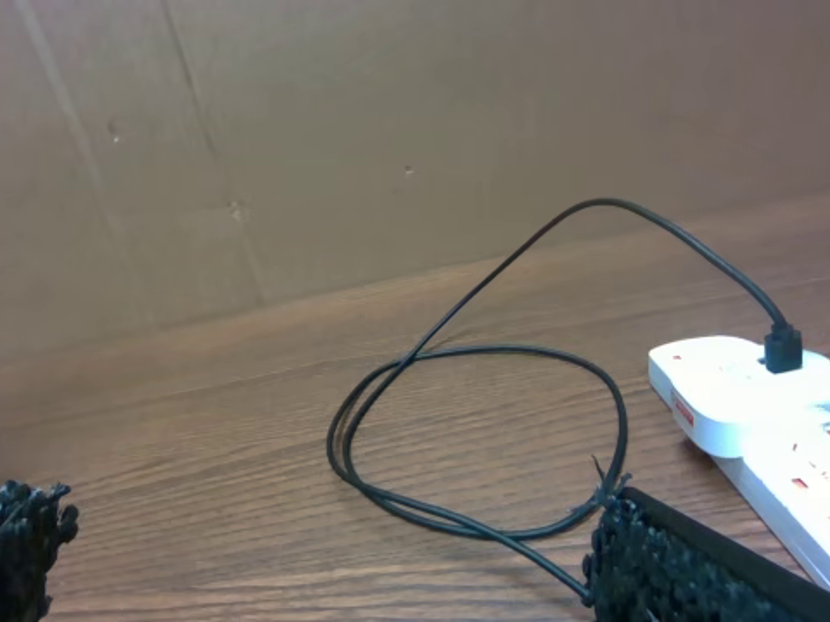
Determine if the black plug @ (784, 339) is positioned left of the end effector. nope
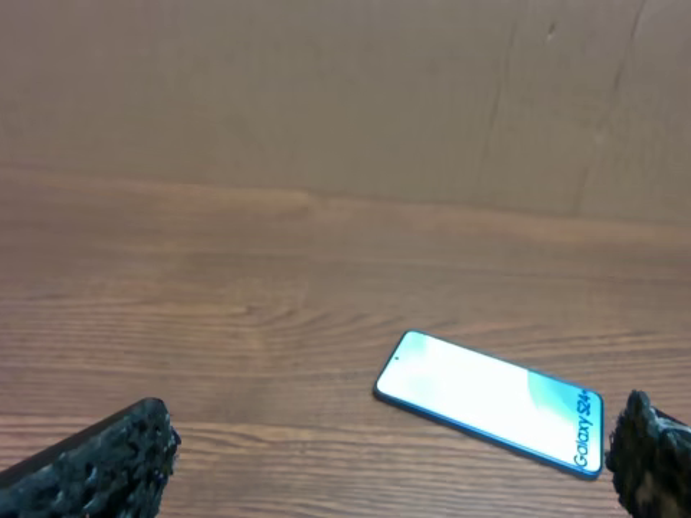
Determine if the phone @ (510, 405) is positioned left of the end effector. nope
